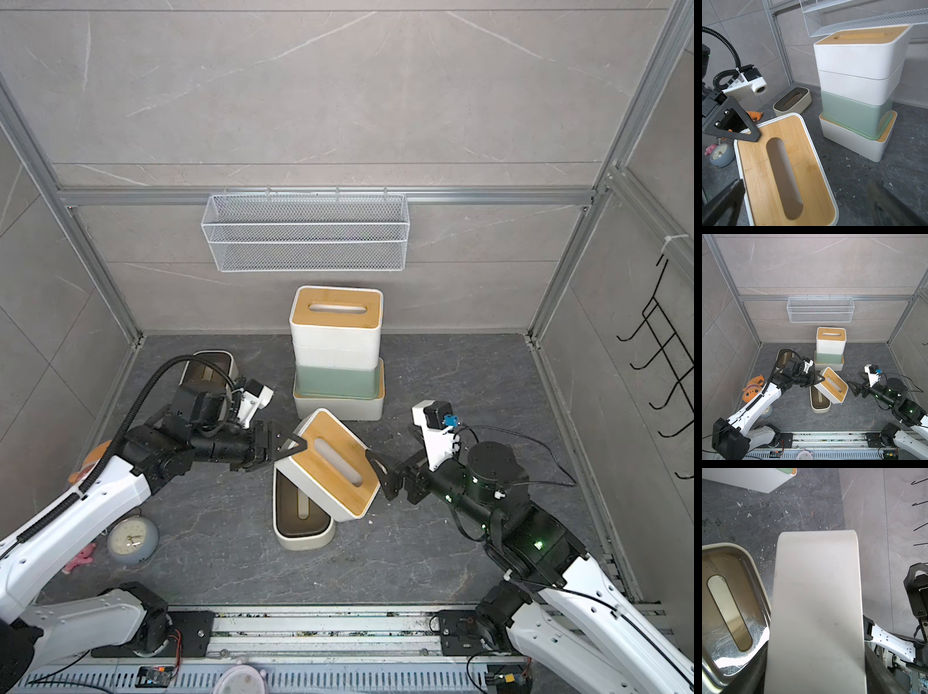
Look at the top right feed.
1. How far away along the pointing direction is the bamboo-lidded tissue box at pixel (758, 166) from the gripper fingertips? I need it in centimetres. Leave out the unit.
7.9
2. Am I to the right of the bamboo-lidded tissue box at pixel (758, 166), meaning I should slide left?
yes
